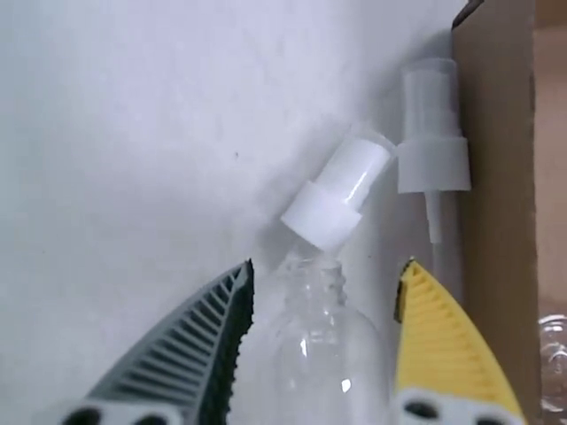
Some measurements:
Query: Under 6.6 centimetres from the camera, the spot at column 352, row 297?
Result: No.
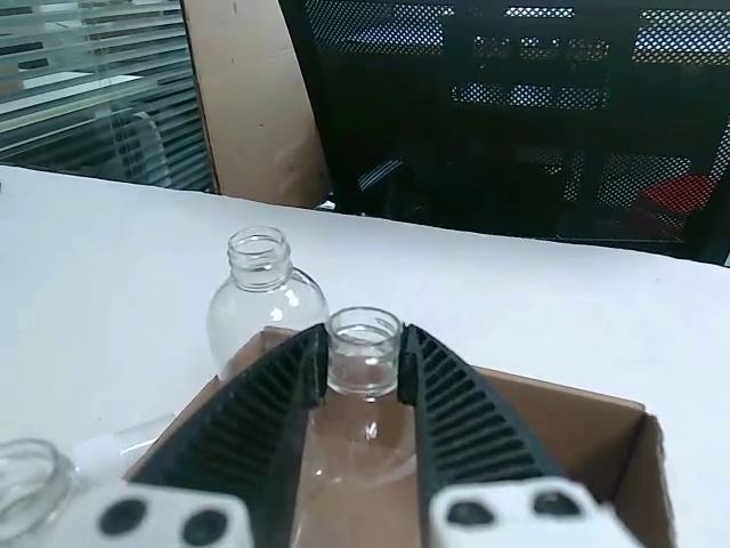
Query: Under 6.7 centimetres from the camera, the bottle at column 365, row 363?
Result: No.
